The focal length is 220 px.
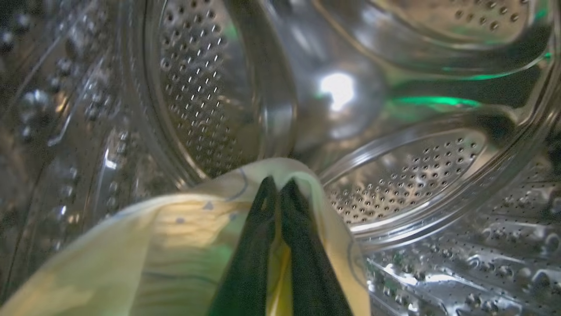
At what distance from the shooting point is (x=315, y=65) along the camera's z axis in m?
0.264
